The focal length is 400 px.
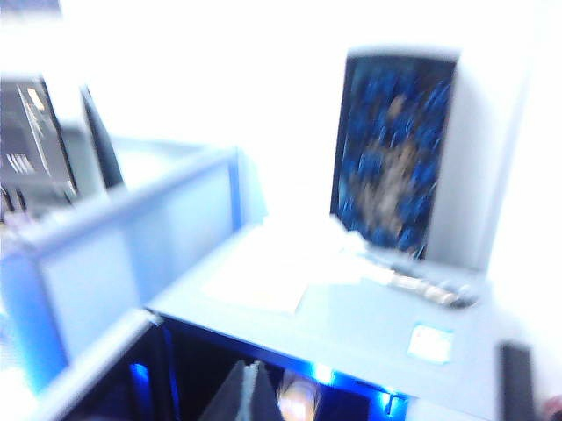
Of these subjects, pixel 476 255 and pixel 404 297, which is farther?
pixel 476 255

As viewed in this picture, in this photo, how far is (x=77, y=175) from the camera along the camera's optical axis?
125.7 cm

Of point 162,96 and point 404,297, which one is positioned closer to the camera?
point 404,297

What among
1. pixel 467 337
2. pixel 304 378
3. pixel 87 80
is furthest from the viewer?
pixel 87 80

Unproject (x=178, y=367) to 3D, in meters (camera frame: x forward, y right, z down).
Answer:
(0.604, -0.162, 0.239)

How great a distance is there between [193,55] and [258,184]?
0.366 m

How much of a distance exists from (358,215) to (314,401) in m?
0.385

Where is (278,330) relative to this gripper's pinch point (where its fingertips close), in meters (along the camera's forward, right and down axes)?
(0.423, -0.001, 0.120)

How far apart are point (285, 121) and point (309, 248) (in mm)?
397

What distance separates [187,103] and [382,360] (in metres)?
0.849

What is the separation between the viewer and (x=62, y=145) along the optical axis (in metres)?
1.163

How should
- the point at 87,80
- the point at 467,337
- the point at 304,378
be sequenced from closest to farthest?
the point at 467,337 < the point at 304,378 < the point at 87,80

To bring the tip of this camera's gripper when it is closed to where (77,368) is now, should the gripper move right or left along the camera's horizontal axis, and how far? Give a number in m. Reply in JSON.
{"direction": "left", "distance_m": 0.230}

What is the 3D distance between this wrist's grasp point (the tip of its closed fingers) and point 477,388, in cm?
43.8

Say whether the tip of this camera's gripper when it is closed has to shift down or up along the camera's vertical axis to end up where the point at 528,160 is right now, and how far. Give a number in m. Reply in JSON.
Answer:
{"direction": "up", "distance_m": 0.117}

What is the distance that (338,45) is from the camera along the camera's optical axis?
2.864ft

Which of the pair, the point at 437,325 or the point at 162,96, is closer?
the point at 437,325

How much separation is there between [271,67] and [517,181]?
58.2 centimetres

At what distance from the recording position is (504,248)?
28.22 inches

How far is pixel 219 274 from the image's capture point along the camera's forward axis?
63.7 centimetres

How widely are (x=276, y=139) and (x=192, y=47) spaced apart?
1.013 feet

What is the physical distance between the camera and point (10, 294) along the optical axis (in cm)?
53.1

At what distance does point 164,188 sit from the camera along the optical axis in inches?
30.43

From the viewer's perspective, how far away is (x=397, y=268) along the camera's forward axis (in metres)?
0.646

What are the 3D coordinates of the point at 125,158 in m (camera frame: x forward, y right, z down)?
(1.163, -0.467, -0.148)

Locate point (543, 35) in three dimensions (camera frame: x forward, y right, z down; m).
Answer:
(0.586, 0.378, -0.256)

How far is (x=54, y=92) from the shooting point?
1240 mm
